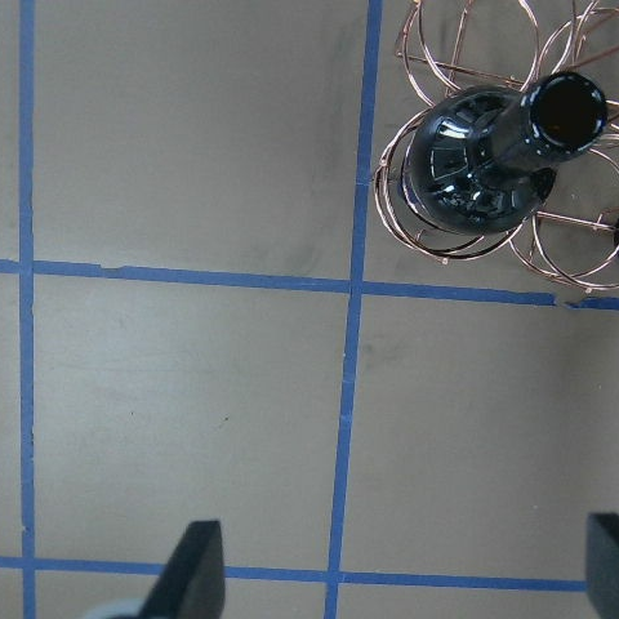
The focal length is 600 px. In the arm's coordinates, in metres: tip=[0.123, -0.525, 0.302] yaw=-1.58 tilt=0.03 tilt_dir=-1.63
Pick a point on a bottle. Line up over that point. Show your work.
Bottle: pixel (486, 148)
Where the gripper would land: (361, 348)
Offset right in the image ~ 0.047 m
Offset up in the image ~ 0.116 m
Image right, in the arm's axes = (cos(yaw), sin(yaw)) = (cos(-1.58), sin(-1.58)) = (-0.009, -1.000)
Image up, in the arm's axes = (-sin(yaw), cos(yaw)) = (1.000, -0.009)
Move = offset right * image right + offset up * image up = 0.047 * (-0.009, -1.000) + 0.116 * (1.000, -0.009) = (0.116, -0.048) m
New position = tip + move = (0.123, -0.525) + (0.116, -0.048) = (0.239, -0.573) m
Length of the move = sqrt(0.116**2 + (-0.048)**2) = 0.126 m
Lined up already (within 0.02 m)? 0.126 >= 0.02, so no
